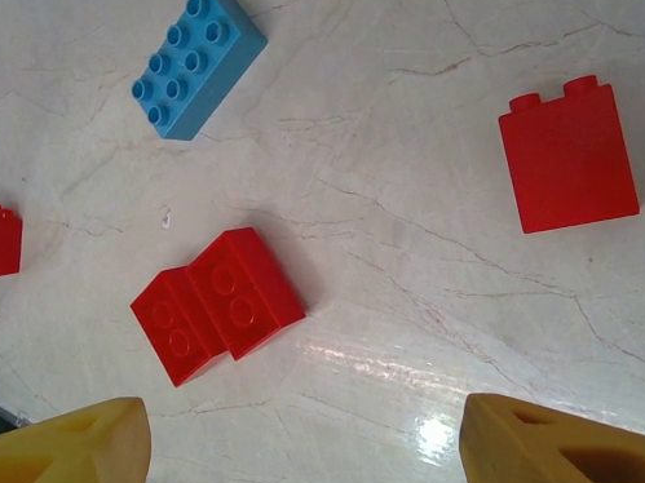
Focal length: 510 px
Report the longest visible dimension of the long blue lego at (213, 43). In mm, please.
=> 65
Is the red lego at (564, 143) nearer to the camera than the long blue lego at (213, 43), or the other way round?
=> red lego
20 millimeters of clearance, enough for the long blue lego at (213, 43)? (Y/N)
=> N
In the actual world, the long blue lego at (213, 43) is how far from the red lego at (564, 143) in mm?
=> 138
